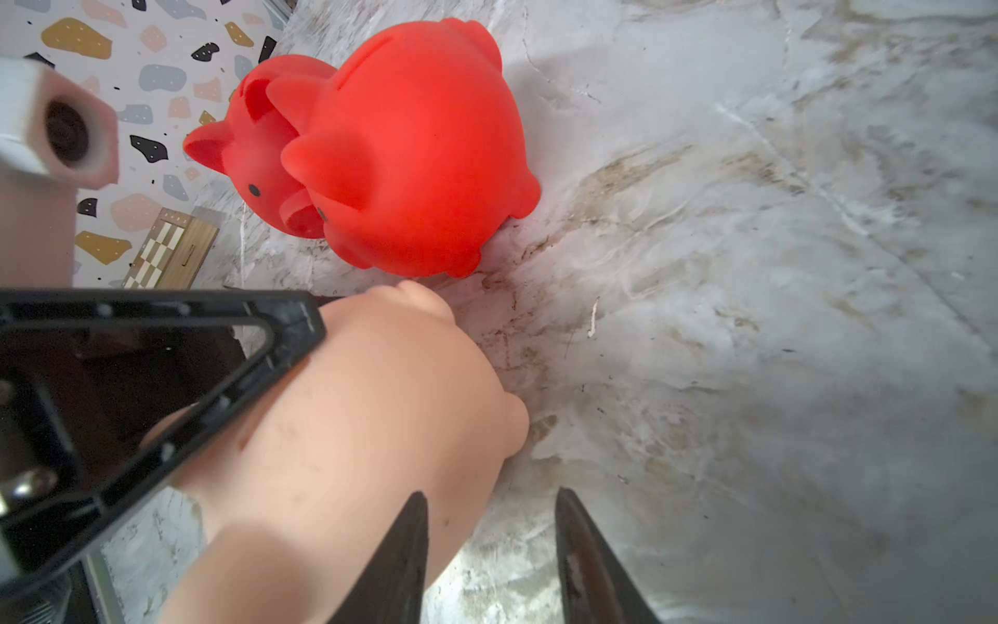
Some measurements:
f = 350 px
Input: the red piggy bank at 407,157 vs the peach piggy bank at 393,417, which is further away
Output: Looks like the red piggy bank.
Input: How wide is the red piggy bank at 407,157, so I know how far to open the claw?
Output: Close to 99 mm.
